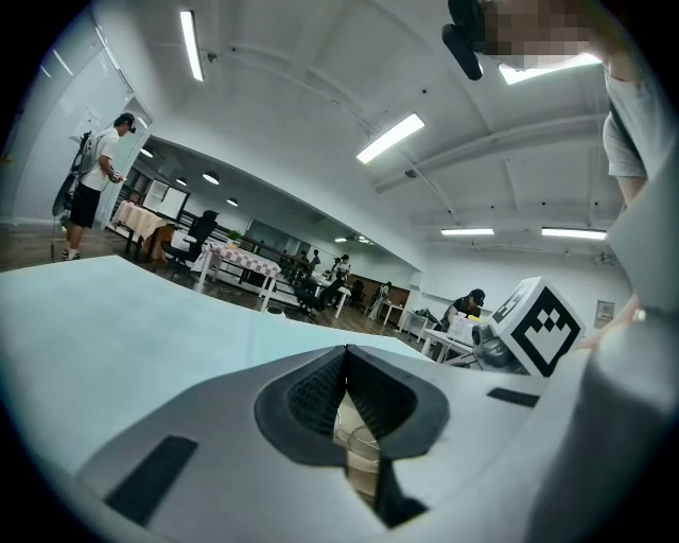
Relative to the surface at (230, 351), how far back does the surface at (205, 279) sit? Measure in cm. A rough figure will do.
Just about 203 centimetres.
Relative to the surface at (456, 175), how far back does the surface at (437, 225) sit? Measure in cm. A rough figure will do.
Just about 170 centimetres.
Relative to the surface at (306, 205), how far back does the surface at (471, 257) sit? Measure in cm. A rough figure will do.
Just about 59 centimetres.
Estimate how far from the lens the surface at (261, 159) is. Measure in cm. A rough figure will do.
259 centimetres, roughly.
